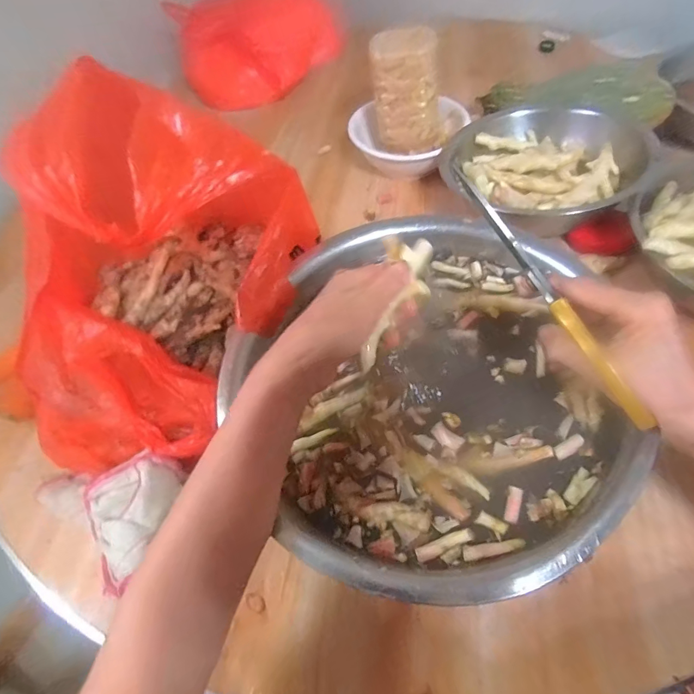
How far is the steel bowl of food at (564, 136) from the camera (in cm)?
59.6
